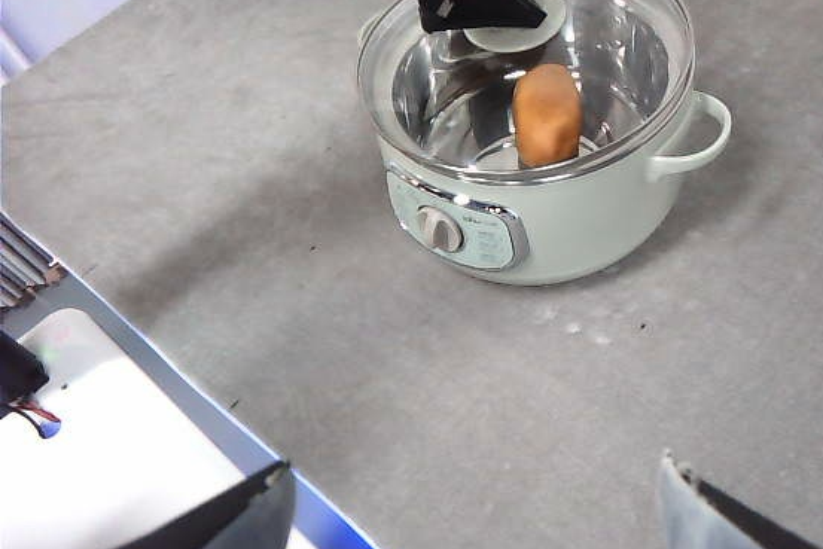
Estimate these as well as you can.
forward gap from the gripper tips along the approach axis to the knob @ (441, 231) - 36.3 centimeters
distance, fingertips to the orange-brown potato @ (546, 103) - 43.1 centimeters
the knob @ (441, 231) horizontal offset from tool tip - left 3.3 centimeters
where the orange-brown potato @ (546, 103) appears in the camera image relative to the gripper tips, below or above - above
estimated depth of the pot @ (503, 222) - 45.8 centimeters
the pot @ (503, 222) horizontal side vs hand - right
